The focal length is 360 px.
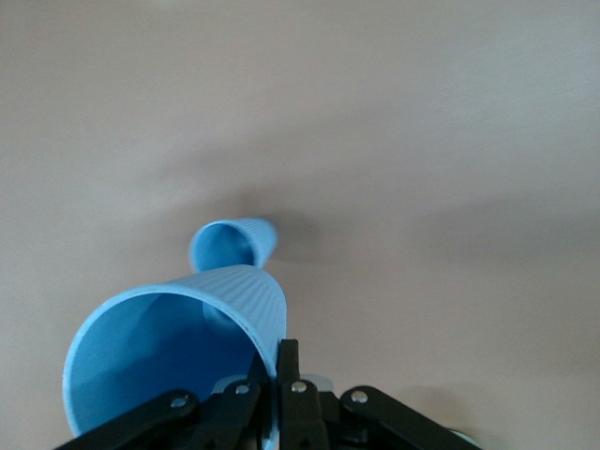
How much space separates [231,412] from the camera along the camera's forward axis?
103mm

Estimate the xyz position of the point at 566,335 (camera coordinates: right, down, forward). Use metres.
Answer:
(0.325, 0.134, 0.441)

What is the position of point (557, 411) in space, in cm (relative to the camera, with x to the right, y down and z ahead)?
(32.7, 23.7, 46.1)

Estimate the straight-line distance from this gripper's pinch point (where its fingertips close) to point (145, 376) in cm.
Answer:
7.0

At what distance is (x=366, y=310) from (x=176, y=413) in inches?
16.34

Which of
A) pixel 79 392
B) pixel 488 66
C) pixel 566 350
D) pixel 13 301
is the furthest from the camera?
pixel 13 301

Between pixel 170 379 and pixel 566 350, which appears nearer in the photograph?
pixel 170 379

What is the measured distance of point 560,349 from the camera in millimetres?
446

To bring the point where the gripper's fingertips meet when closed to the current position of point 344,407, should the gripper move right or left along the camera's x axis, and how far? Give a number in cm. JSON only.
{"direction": "right", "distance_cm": 2.3}

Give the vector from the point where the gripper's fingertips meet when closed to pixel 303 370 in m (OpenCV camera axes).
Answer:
(0.012, 0.153, 0.370)

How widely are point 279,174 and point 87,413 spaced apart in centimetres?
37.3

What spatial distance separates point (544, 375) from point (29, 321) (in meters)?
0.799

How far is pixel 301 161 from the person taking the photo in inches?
18.74

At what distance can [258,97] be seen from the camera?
47.2cm

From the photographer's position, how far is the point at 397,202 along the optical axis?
0.459 m

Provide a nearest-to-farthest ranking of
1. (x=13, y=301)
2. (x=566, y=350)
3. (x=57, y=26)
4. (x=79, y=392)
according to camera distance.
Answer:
(x=79, y=392) < (x=566, y=350) < (x=57, y=26) < (x=13, y=301)

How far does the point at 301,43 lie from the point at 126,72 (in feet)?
0.829

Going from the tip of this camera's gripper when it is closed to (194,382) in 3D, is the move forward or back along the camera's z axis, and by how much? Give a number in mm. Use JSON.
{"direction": "forward", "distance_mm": 35}

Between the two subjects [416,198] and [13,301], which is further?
[13,301]

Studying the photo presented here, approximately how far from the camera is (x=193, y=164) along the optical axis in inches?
20.01

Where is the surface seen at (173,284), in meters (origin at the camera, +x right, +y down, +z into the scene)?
(-0.051, 0.023, 0.144)

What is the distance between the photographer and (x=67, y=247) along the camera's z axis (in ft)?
1.891

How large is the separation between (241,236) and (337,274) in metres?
0.139

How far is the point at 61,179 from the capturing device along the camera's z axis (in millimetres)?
555

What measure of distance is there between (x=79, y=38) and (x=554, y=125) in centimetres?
62.8

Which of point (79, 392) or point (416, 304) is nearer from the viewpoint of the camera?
point (79, 392)

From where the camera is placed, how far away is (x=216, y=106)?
0.486 metres
